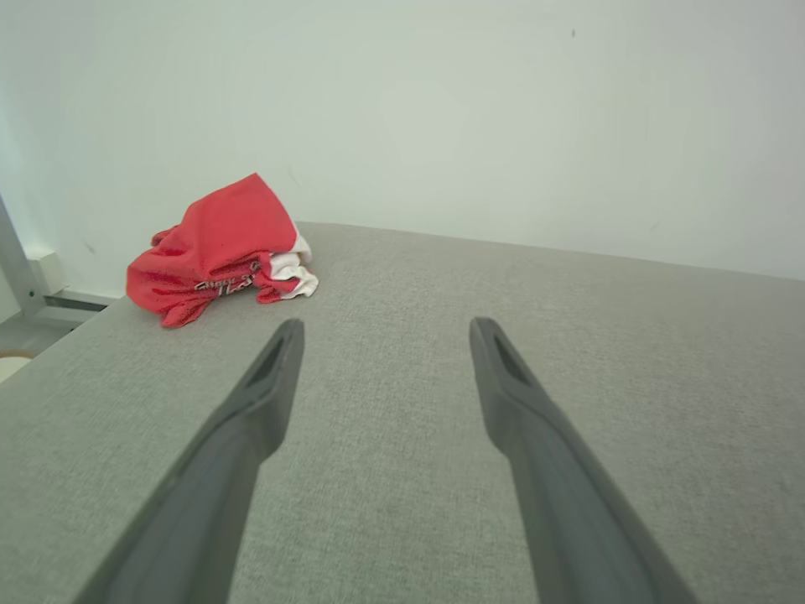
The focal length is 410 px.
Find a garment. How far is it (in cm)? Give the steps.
Location: (235, 246)
Endpoints: (134, 301), (295, 228)
Size in pixels = sqrt((295 - 134)^2 + (301 - 228)^2) = 177 px
Physical size: about 14.8 cm
Distance from the camera = focal length * physical size / size in pixels = 410 * 14.8 / 177 = 34.3 cm
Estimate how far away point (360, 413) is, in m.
0.250
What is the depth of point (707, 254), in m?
0.618
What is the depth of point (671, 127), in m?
0.550
